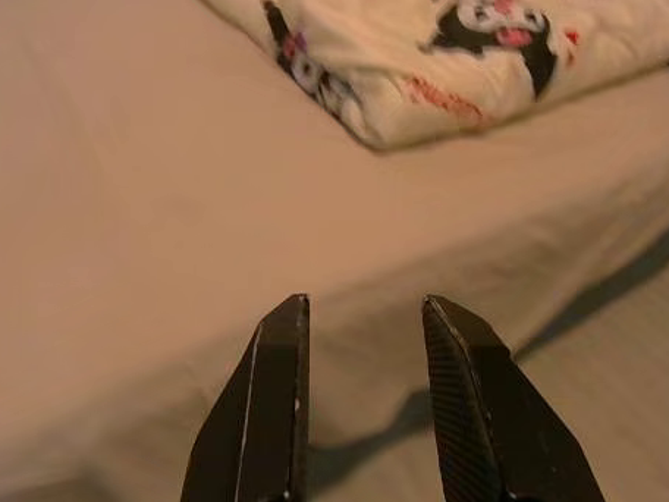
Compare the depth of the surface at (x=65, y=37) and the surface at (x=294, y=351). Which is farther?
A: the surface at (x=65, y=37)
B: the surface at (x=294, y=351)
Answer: A: the surface at (x=65, y=37)
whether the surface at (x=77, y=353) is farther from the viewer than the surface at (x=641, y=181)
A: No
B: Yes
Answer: A: No
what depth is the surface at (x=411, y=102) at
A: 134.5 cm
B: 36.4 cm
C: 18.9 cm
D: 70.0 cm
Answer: D: 70.0 cm
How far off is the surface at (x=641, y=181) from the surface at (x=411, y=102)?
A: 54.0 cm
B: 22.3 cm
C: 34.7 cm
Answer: C: 34.7 cm
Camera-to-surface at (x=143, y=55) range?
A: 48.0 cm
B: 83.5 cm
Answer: B: 83.5 cm
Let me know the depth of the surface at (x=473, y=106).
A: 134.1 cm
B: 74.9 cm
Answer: B: 74.9 cm
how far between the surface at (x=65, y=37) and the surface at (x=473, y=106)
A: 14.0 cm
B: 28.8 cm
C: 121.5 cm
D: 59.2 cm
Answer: D: 59.2 cm
